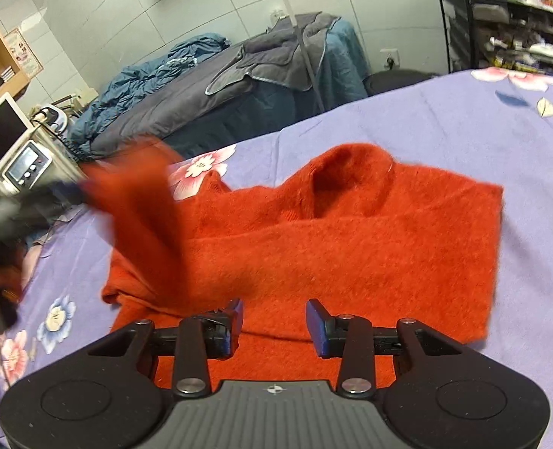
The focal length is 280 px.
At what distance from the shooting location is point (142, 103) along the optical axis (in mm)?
1219

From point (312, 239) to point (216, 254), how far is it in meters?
0.13

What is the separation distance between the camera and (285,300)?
0.850 feet

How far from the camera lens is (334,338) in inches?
3.52

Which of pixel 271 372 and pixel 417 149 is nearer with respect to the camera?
pixel 271 372

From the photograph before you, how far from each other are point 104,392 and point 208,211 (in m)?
0.35

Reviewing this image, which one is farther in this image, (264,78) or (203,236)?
(264,78)

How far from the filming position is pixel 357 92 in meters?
0.80

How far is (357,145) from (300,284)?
16.3cm

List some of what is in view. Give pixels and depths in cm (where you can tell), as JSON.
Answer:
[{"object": "sleeve", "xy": [144, 213]}, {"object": "sheet", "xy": [466, 130], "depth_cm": 27.3}]

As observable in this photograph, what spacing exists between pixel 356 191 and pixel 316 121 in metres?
0.19

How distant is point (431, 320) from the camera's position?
0.609 feet

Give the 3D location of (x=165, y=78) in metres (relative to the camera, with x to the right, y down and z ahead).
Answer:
(-0.580, -0.778, 1.277)

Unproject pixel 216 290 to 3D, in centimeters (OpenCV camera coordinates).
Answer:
(-6.6, 7.3, 30.1)

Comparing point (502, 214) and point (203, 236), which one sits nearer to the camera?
point (502, 214)

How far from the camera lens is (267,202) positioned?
34.1cm

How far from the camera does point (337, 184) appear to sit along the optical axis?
0.31 m

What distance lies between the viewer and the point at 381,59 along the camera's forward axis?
3.678 feet
